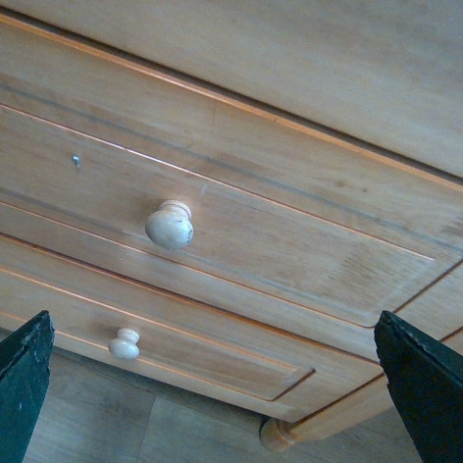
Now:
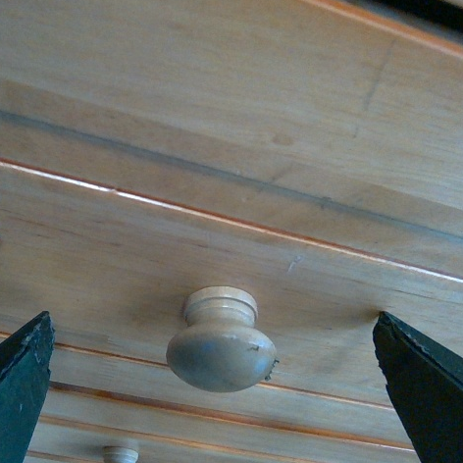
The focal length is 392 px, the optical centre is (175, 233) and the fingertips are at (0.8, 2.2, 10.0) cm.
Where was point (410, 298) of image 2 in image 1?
[259, 212]
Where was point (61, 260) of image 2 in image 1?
[104, 181]
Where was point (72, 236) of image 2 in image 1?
[109, 169]
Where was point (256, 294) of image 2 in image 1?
[189, 205]
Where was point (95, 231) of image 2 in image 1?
[119, 167]
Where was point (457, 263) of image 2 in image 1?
[273, 194]
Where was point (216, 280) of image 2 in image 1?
[171, 196]
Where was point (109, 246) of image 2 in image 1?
[124, 175]
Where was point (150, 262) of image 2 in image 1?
[142, 184]
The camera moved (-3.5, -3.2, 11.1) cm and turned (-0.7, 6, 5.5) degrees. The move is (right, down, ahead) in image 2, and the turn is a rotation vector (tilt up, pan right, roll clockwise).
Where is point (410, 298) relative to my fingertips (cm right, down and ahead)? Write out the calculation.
Match in image 1: (259, 212)
Lens distortion: small
Without the rotation = (259, 212) rotated by (0.7, -6, -5.5) degrees = (214, 202)
Shift in x = 214 - 410 = -196 px
Pixels from centre = 214 - 175 = 39 px
Depth = (focal length * move right - pixels from centre * move ahead) / shift = (392 * (-3.5) - 39 * 11.1) / (-196) = (-1372 - 432.9) / (-196) = -1804.9 / (-196) = 9.2 cm
Right of the camera = (x - centre x) * depth / focal length = (410 - 175) * 9.2 / 392 = 5.5 cm
Down from the camera = (y - centre y) * depth / focal length = (298 - 233) * 9.2 / 392 = 1.5 cm
Offset = (right, down, depth) - fingertips = (5.5, 1.5, 9.2) - (0.8, 2.2, 10.0) = (4.7, -0.7, -0.8) cm
Is that point where the fingertips would close? maybe
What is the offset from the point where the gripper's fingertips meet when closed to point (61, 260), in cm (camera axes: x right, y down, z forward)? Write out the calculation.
Match in image 1: (104, 181)
Lens distortion: small
Without the rotation = (104, 181) rotated by (0.7, -6, -5.5) degrees = (55, 184)
Shift in y = 184 - 260 = -76 px
Pixels from centre = 184 - 233 = -49 px
Depth = (focal length * move down - pixels from centre * move ahead) / shift = (392 * (-3.2) - (-49) * 11.1) / (-76) = (-1254.4 - (-543.9)) / (-76) = -710.5 / (-76) = 9.3 cm
Right of the camera = (x - centre x) * depth / focal length = (61 - 175) * 9.3 / 392 = -2.7 cm
Down from the camera = (y - centre y) * depth / focal length = (260 - 233) * 9.3 / 392 = 0.6 cm
Offset = (right, down, depth) - fingertips = (-2.7, 0.6, 9.3) - (0.8, 2.2, 10.0) = (-3.5, -1.6, -0.7) cm
Is that point where the fingertips would close? maybe
